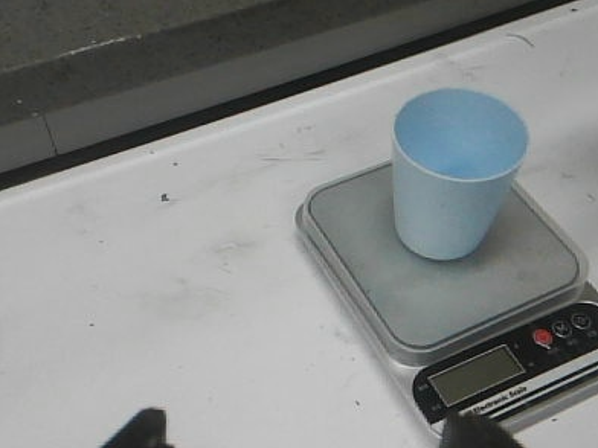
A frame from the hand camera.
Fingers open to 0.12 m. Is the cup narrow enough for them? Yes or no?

Yes

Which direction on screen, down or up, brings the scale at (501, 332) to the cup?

up

